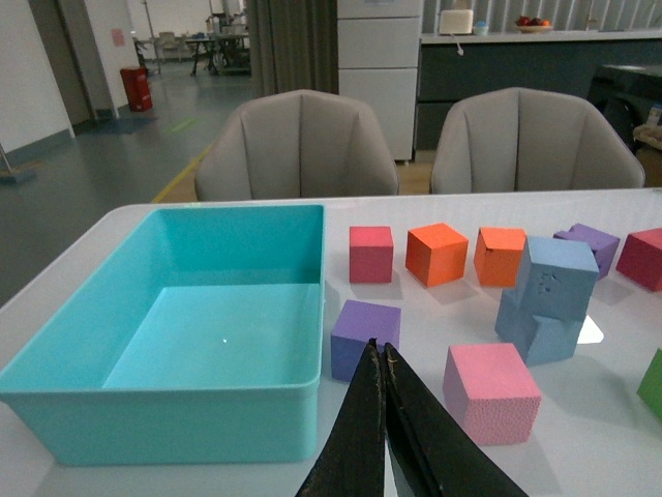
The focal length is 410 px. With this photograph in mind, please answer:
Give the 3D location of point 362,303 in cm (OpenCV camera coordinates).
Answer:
(3.3, 5.1, 42.7)

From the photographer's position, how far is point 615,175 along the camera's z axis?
922 millimetres

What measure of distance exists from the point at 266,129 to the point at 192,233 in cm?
52.3

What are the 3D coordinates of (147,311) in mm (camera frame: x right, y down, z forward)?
(-231, 71, 519)

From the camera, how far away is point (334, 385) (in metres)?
0.418

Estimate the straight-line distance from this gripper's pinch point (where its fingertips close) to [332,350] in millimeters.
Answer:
303

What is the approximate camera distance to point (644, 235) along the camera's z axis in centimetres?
54.7

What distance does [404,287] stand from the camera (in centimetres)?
56.3

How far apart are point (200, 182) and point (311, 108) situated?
1.071ft

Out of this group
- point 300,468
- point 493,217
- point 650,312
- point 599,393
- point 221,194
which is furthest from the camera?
point 221,194

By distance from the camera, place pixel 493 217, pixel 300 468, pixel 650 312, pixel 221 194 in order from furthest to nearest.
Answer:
pixel 221 194 → pixel 493 217 → pixel 650 312 → pixel 300 468

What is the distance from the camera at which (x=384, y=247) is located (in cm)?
53.8

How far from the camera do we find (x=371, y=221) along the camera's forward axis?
2.456 ft

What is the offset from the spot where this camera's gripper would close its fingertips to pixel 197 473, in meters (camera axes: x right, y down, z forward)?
(-0.119, 0.160, 0.238)

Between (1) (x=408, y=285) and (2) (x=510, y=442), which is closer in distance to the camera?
(2) (x=510, y=442)

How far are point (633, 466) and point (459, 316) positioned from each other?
8.56 inches

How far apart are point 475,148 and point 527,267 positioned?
2.202 feet

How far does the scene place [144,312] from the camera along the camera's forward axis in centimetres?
51.3

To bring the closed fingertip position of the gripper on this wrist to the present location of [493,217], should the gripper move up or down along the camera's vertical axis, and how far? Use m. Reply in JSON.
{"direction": "up", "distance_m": 0.088}

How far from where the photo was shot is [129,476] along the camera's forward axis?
1.109 feet

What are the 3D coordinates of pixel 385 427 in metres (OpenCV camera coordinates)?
(0.011, 0.034, 0.081)

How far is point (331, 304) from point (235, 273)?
152 mm

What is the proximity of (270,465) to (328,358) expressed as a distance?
13.2 cm

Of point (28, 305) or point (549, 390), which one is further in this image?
point (28, 305)

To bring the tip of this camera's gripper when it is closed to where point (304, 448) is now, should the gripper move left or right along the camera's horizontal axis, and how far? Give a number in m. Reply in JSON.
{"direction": "left", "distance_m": 0.030}

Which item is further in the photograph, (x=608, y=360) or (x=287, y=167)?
(x=287, y=167)

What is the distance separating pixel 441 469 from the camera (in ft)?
0.203
